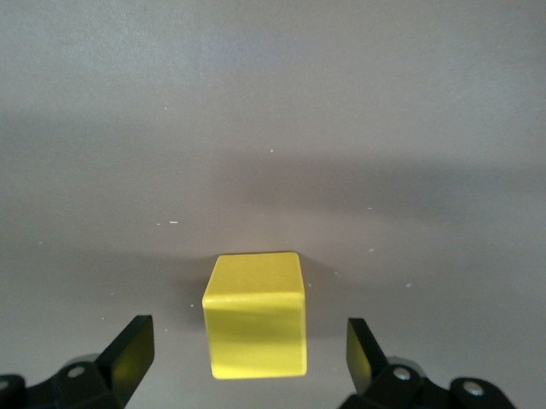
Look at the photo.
Prompt: Looking at this photo, what's the depth of the point at (159,169), in centimetres?
Response: ~18.9 centimeters.

Prompt: depth from camera for the block located at (257,328)
Answer in centimetres.
Response: ~16.0 centimeters.

Prompt: What's the camera's distance to the point at (204,305), in centimetres?
Response: ~15.9 centimeters.

Prompt: how far is it the block located at (257,328) to the point at (16,236)
Answer in centimetres.
Response: ~16.1 centimeters.

